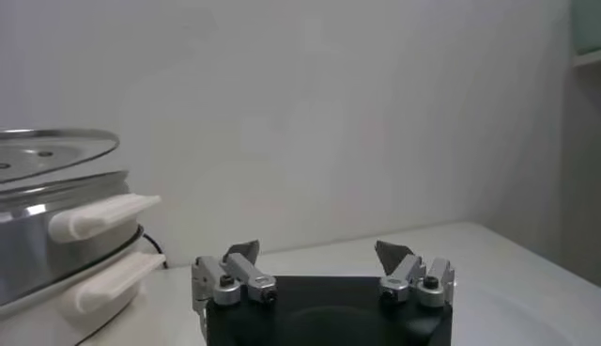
What's the distance between the surface at (x=546, y=254) and the surface at (x=132, y=275)?
(A) 30in
(B) 17in
(C) 10in
A
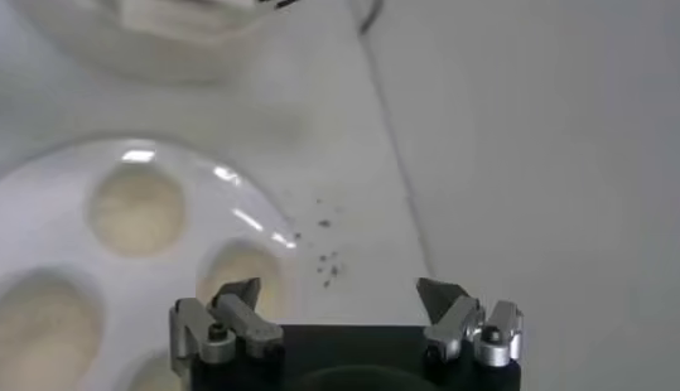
What's the distance between the surface at (x=558, y=375) and the surface at (x=432, y=213)?
(A) 43in
(B) 20in
(C) 9in
C
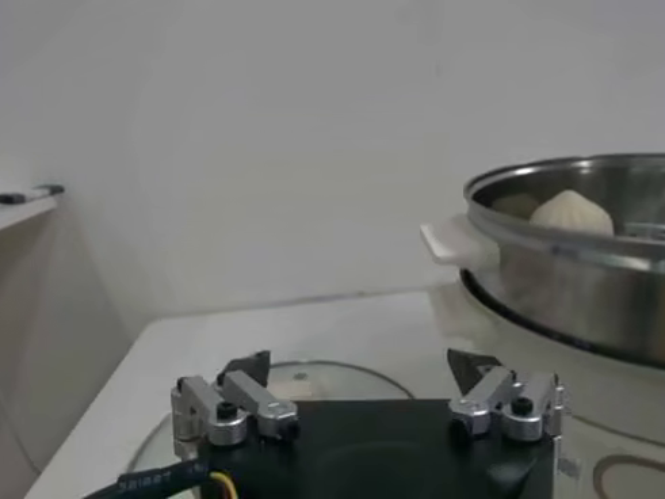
What's the distance between the surface at (x=328, y=369) and the surface at (x=252, y=309)?
(A) 16in
(B) 9in
B
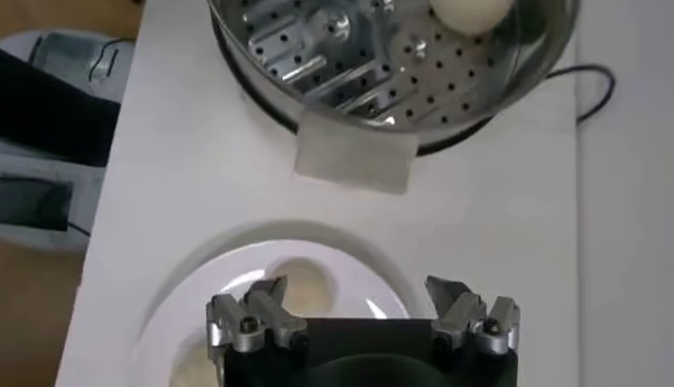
What's the distance between the surface at (x=2, y=45) and the surface at (x=44, y=166)?
(A) 34in
(B) 14in
(C) 22in
(D) 54in
B
